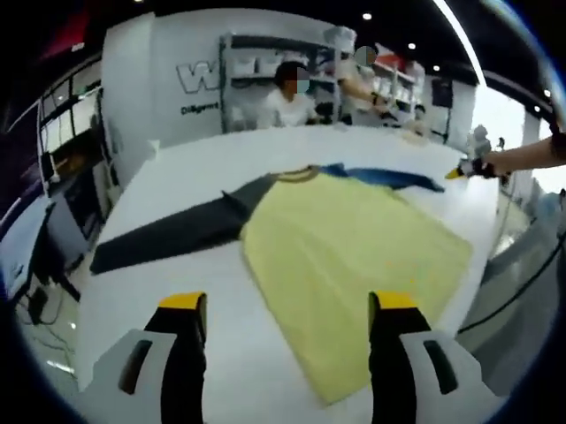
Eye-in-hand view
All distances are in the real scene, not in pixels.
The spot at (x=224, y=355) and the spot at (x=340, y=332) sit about 3.8 inches from each other.
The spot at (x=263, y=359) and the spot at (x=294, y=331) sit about 1.3 inches from each other.
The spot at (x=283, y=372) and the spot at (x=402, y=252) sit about 8.0 inches from each other.
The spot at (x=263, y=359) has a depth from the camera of 4.2 inches.
